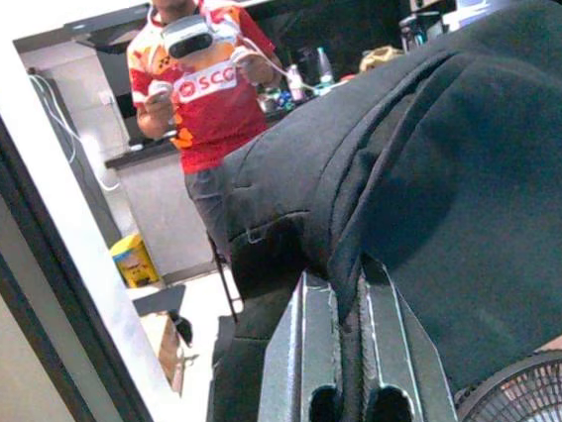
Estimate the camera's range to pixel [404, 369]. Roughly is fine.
It's roughly 0.07 meters from the lens.
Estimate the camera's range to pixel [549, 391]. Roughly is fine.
It's roughly 0.44 meters from the lens.
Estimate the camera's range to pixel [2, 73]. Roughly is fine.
It's roughly 0.88 meters from the lens.
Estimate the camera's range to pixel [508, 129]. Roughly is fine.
It's roughly 0.12 meters from the lens.
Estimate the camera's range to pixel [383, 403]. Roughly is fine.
It's roughly 0.07 meters from the lens.
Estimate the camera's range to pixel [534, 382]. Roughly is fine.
It's roughly 0.44 meters from the lens.
